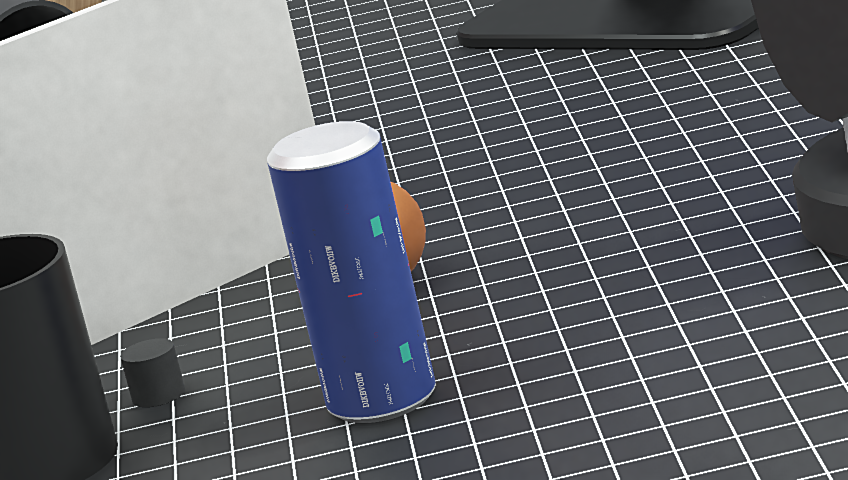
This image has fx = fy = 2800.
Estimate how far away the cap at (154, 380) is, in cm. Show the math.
Actual span ~ 3.4 cm
Opposite edges: (144, 341), (161, 404)
Apparent span = sqrt((161 - 144)**2 + (404 - 341)**2) = 65 px
Distance from the camera = focal length * actual span / apparent span = 2800 * 3.4 / 65 = 146.5 cm
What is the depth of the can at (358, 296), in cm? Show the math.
Actual span ~ 14.0 cm
Opposite edges: (317, 125), (388, 419)
Apparent span = sqrt((388 - 317)**2 + (419 - 125)**2) = 302 px
Distance from the camera = focal length * actual span / apparent span = 2800 * 14.0 / 302 = 129.8 cm
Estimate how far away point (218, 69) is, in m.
1.50
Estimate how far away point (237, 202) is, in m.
1.52
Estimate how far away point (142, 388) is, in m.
1.38
